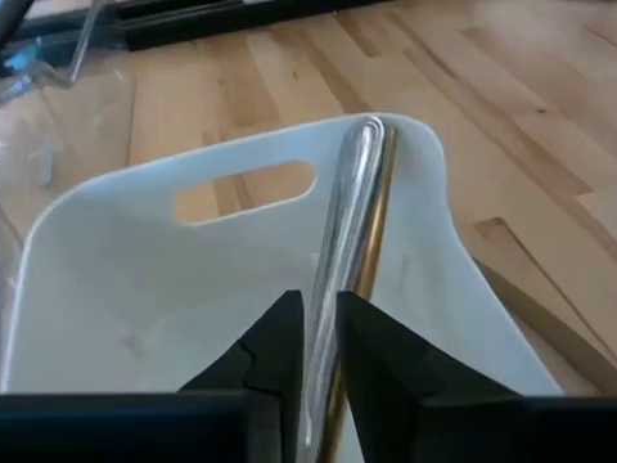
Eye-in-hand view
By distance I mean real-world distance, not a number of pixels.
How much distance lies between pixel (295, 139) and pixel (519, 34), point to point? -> 0.302 m
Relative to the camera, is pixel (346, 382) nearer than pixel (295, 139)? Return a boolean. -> True
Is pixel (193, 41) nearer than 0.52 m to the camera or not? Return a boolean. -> True
